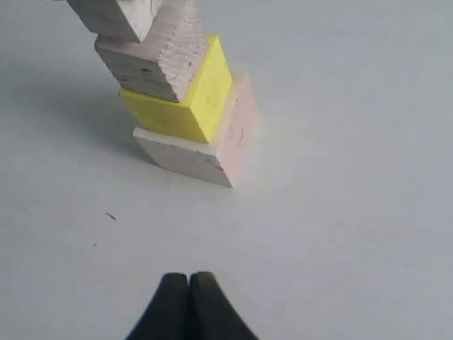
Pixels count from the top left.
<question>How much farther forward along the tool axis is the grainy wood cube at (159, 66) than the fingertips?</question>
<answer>Ignoring sideways offset, the grainy wood cube at (159, 66) is ahead of the fingertips along the gripper's pointing direction by 17.5 centimetres.</answer>
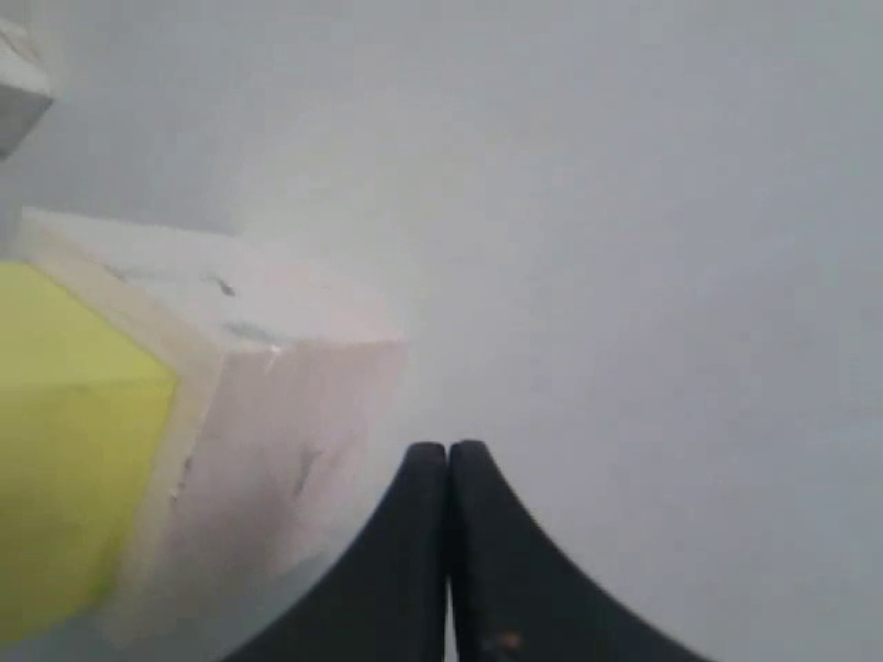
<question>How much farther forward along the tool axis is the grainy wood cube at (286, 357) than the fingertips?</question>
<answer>Ignoring sideways offset, the grainy wood cube at (286, 357) is ahead of the fingertips along the gripper's pointing direction by 5.0 centimetres.</answer>
